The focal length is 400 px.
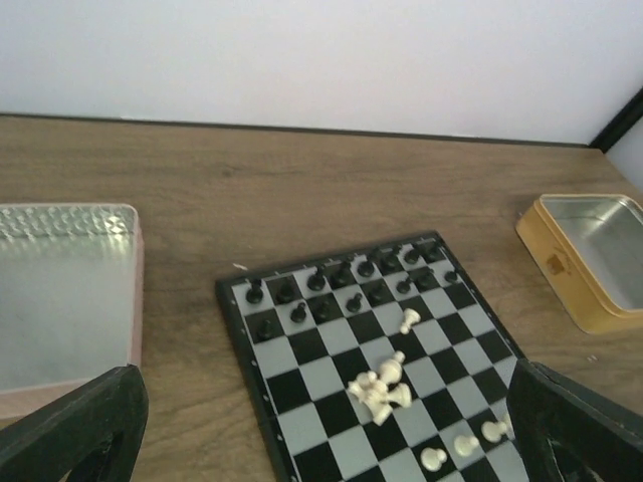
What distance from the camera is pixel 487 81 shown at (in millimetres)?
638

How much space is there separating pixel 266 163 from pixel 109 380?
1.551ft

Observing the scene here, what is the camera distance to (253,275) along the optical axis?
15.74 inches

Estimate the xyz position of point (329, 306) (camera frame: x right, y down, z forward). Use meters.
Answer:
(0.003, 0.062, 0.394)

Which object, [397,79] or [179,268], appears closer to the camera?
[179,268]

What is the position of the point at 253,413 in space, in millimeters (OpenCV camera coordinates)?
(-61, 144, 334)

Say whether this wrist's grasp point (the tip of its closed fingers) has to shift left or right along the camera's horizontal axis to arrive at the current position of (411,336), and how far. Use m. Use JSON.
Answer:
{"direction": "right", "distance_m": 0.086}

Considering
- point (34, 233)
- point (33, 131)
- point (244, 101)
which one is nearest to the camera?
point (34, 233)

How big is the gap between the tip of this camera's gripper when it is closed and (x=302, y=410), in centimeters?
25.7

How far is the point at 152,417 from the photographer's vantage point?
0.314 m

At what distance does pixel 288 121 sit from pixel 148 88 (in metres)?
0.201

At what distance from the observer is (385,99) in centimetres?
62.0

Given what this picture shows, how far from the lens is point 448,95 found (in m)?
0.642

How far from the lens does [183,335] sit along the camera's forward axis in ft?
1.184

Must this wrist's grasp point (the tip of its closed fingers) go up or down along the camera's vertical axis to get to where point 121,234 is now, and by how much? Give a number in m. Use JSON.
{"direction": "up", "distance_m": 0.045}

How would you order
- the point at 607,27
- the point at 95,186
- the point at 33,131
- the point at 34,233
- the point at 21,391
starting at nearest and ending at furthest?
the point at 21,391
the point at 34,233
the point at 95,186
the point at 33,131
the point at 607,27

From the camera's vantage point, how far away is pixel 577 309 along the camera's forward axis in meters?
0.475

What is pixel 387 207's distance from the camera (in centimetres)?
53.3

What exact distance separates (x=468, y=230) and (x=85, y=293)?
46.1 cm

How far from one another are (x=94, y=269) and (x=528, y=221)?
533 mm

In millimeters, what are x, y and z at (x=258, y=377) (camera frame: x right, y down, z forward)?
(-58, 114, 338)

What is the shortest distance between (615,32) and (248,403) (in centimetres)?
76.1

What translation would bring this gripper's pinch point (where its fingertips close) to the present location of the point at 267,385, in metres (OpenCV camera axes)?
(-0.050, 0.086, 0.241)

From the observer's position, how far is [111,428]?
8.1cm

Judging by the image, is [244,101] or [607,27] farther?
[607,27]

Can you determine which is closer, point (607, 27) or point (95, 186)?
point (95, 186)
